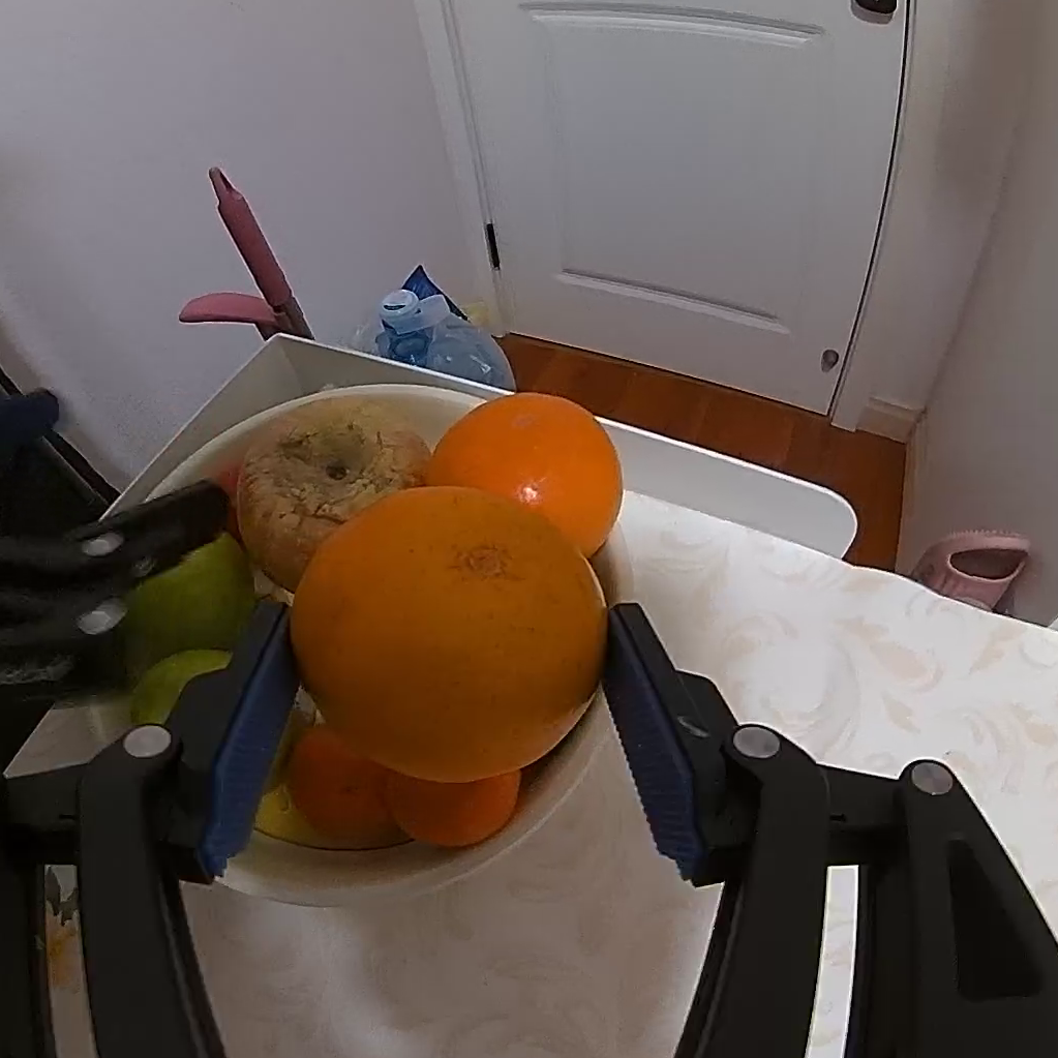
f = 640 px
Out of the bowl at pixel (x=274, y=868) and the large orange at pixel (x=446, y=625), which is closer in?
the large orange

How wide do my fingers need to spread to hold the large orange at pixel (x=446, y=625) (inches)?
2.2 in

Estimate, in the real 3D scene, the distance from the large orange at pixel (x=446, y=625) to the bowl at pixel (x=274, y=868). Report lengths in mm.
122 mm

